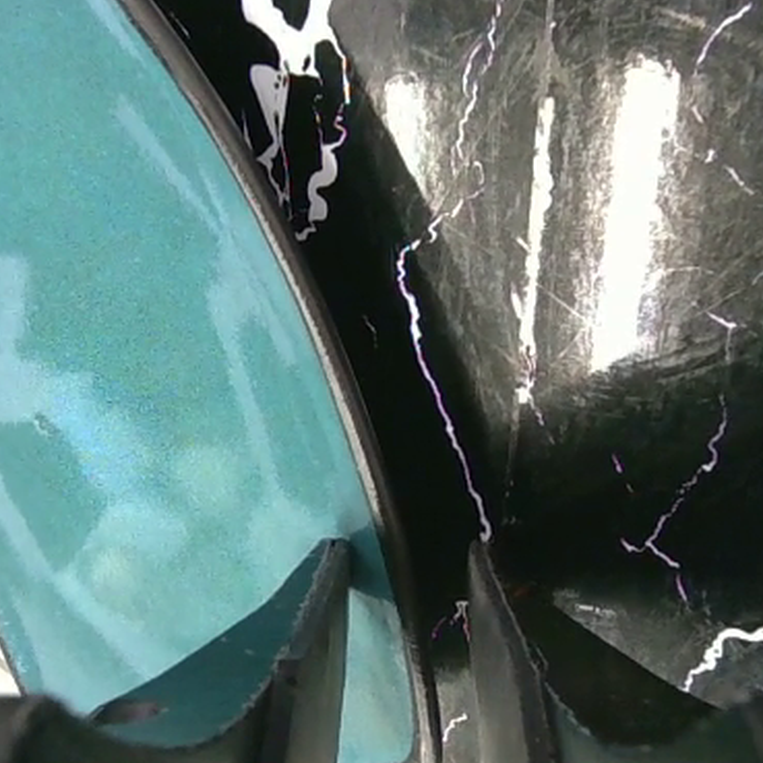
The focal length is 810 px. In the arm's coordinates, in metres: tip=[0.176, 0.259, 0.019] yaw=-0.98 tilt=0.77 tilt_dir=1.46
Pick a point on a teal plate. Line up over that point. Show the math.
Teal plate: at (48, 249)
Going straight down, the gripper lands at: (408, 561)
Error right in the image ≈ -0.086 m
Error up in the image ≈ 0.050 m
Image right, in the arm's axes = (cos(yaw), sin(yaw)) = (cos(-0.98), sin(-0.98)) = (0.557, -0.830)
Image up, in the arm's axes = (-sin(yaw), cos(yaw)) = (0.830, 0.557)
Move = error right · image right + error up · image up = -0.086 · (0.557, -0.830) + 0.050 · (0.830, 0.557) = (-0.006, 0.099) m
New position = tip + move = (0.176, 0.259) + (-0.006, 0.099) = (0.170, 0.358) m
Distance to move = √((-0.006)² + 0.099²) = 0.099 m
Lined up already (within 0.02 m)? 0.099 ≥ 0.02, so no
